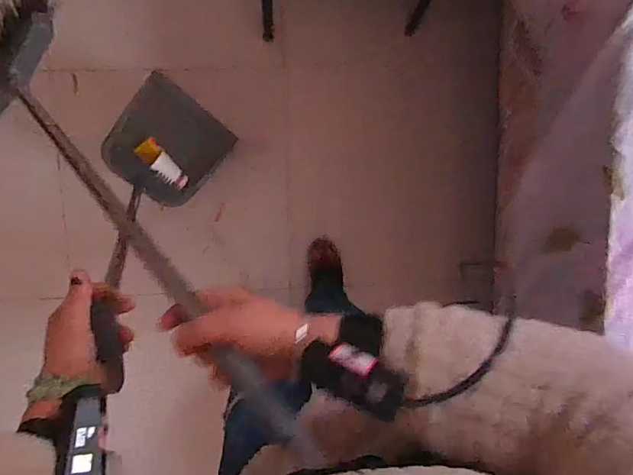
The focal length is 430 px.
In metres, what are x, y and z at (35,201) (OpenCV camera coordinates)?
(-1.120, -0.141, 1.728)

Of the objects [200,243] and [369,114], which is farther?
[369,114]

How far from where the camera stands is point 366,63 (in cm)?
128.4

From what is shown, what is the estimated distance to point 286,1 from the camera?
114.5 centimetres

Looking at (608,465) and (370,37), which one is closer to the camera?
(608,465)

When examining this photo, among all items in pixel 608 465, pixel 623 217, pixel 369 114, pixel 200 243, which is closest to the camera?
pixel 608 465

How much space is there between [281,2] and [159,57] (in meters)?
0.438

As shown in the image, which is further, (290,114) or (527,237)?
(290,114)

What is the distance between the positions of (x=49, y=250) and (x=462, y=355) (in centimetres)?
194.5

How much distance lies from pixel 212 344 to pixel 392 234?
3.838ft

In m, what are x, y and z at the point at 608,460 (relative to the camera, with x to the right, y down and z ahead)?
(0.152, 0.116, 0.225)

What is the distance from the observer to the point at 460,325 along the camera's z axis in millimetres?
315

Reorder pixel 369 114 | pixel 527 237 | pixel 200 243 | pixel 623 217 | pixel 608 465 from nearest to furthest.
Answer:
pixel 608 465 → pixel 623 217 → pixel 527 237 → pixel 200 243 → pixel 369 114

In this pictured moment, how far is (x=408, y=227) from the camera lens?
142.0 cm

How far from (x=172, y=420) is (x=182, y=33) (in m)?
1.080

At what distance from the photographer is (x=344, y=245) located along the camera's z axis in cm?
152.5

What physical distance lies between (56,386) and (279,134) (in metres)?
0.975

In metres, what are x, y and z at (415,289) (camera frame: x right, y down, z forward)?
(0.325, 0.173, 1.429)

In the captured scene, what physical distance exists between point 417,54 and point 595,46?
681 mm

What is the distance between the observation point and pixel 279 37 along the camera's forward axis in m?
1.182

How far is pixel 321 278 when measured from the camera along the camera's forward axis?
1.185m

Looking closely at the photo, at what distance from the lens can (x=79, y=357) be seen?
0.391 metres

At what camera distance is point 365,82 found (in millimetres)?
1323
